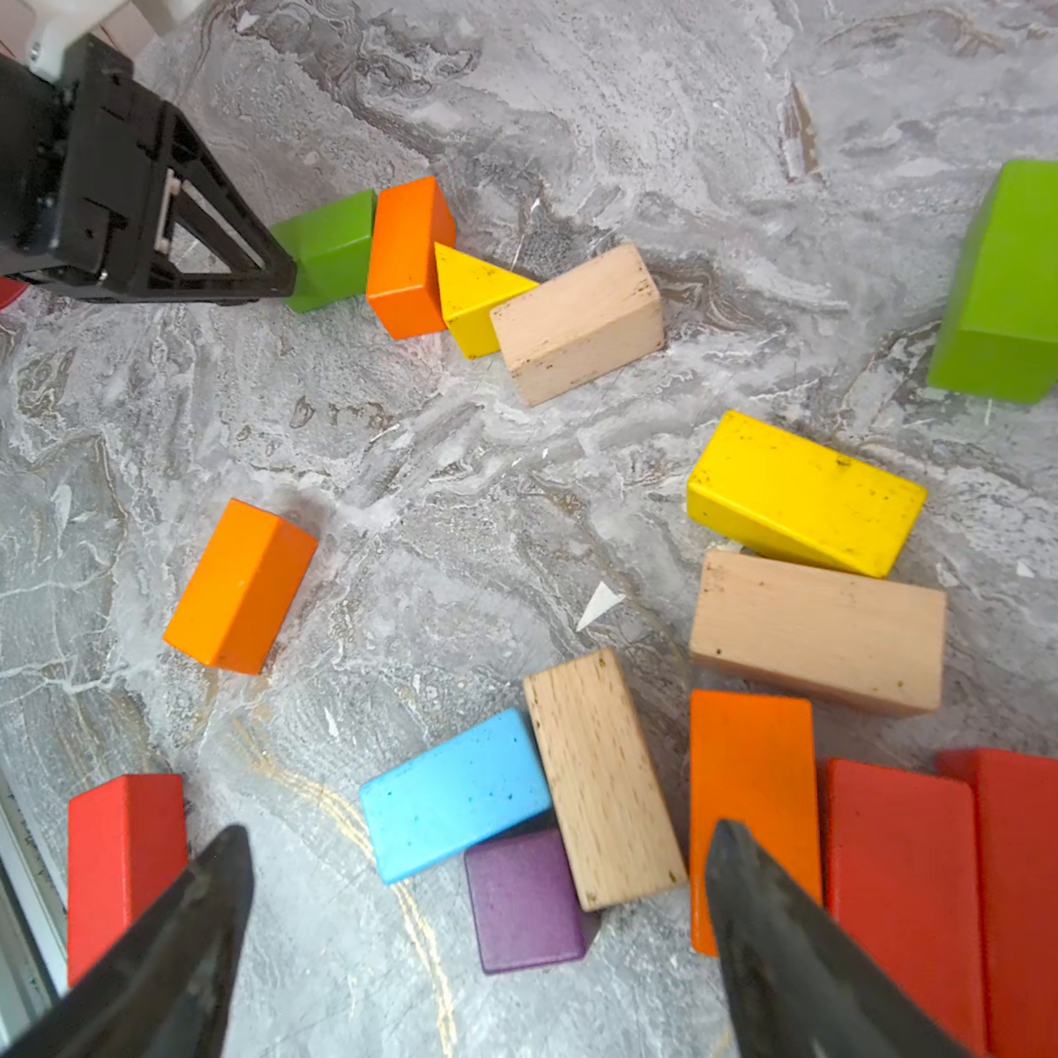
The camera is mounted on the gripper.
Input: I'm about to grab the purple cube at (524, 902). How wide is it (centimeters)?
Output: 3.0 centimeters
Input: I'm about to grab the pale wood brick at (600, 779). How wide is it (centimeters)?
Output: 2.9 centimeters
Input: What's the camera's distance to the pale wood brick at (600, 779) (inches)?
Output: 6.5 inches
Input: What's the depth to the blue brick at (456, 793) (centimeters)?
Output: 17.8 centimeters
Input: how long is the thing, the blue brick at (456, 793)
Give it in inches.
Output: 2.3 inches
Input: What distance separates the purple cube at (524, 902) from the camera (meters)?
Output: 0.163 meters
